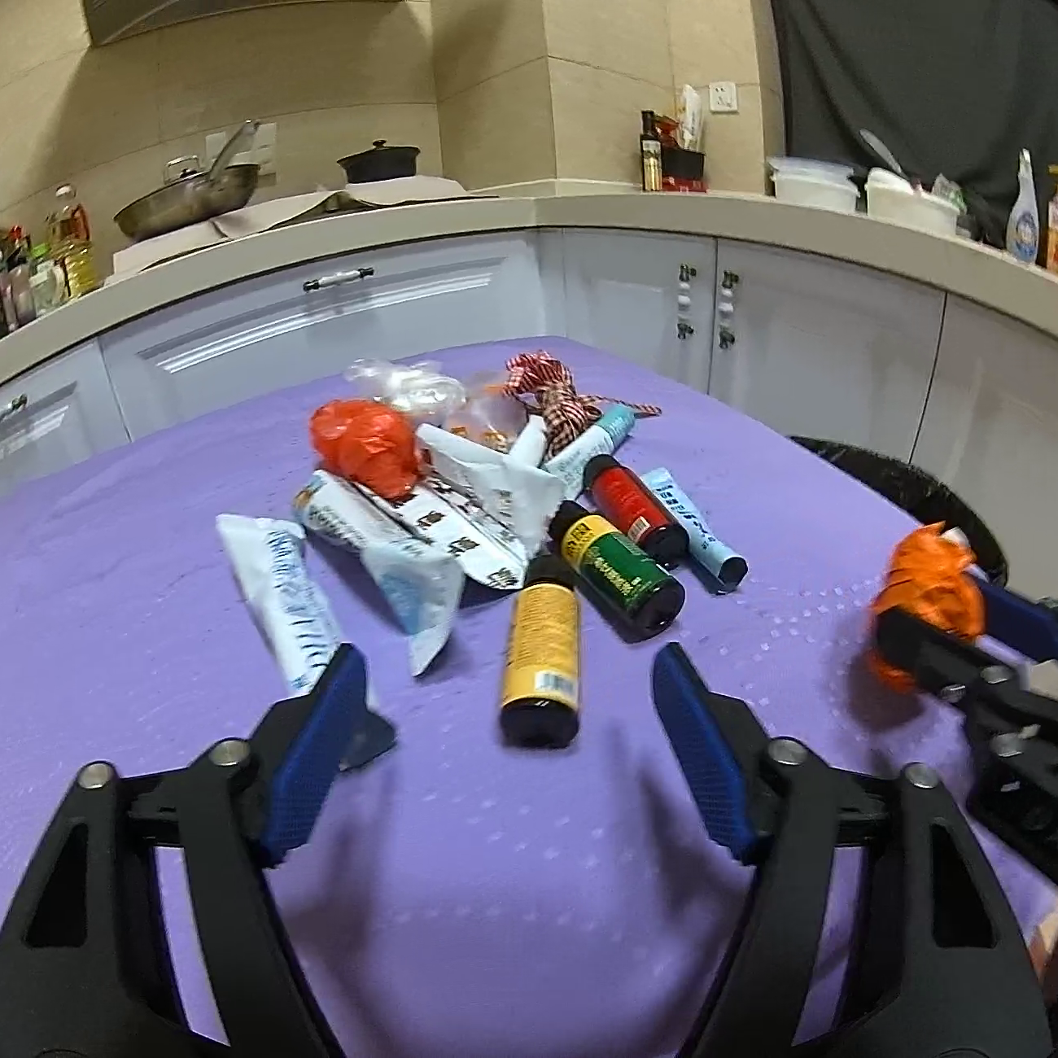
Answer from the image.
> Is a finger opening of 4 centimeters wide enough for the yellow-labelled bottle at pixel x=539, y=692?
Yes
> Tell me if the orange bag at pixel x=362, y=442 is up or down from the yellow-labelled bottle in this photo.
Up
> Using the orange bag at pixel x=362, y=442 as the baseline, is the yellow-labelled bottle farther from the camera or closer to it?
Closer
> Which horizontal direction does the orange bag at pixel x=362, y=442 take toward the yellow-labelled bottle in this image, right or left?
Right
